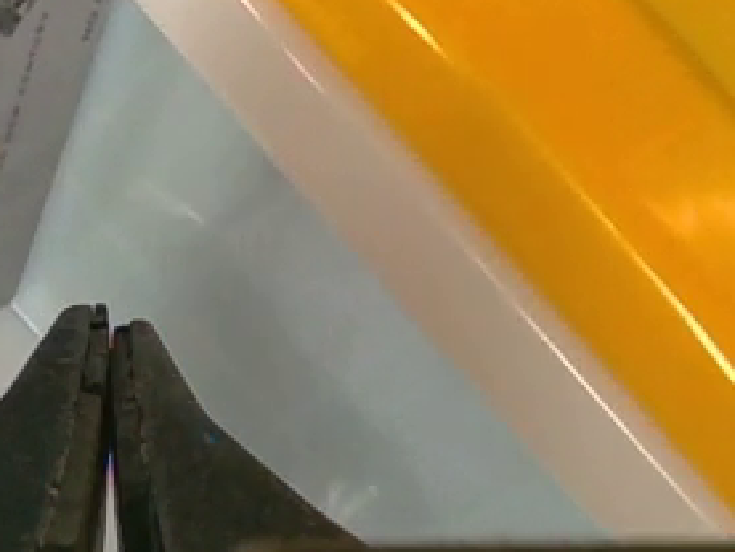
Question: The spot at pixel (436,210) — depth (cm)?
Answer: about 10.4 centimeters

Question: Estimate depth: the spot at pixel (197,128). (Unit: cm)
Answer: about 19.2 centimeters

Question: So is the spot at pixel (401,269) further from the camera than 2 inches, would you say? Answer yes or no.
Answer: yes

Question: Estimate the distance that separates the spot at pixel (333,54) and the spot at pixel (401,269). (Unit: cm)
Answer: about 2.1 centimeters

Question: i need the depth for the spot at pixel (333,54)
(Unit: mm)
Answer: about 100 millimeters

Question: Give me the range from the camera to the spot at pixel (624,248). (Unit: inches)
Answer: about 4.1 inches

